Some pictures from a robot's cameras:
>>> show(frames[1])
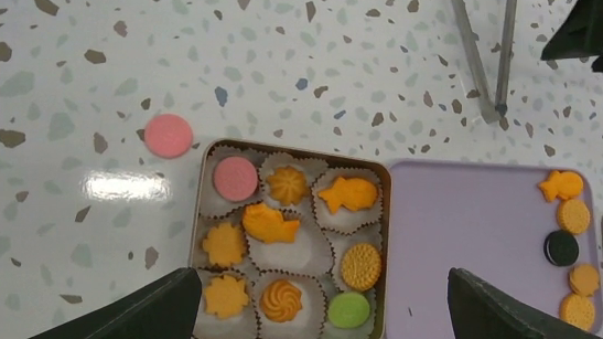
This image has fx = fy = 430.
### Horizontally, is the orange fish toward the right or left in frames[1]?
right

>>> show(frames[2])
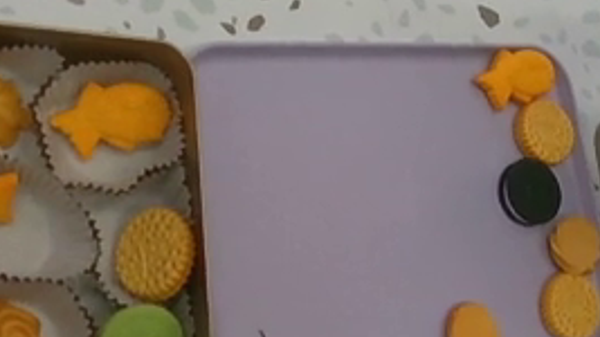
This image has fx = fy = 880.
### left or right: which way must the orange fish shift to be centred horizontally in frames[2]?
right

